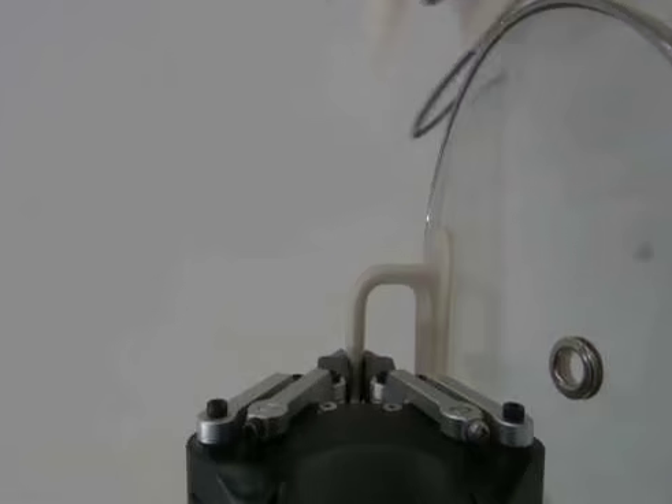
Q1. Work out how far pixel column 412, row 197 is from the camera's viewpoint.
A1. 55.7 centimeters.

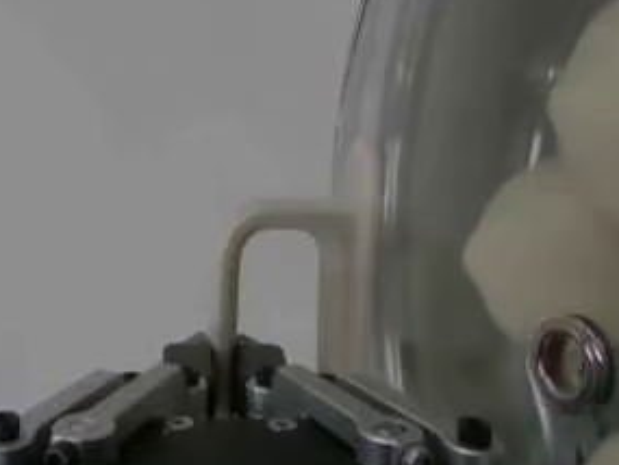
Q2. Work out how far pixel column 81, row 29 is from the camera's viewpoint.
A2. 49.4 centimeters.

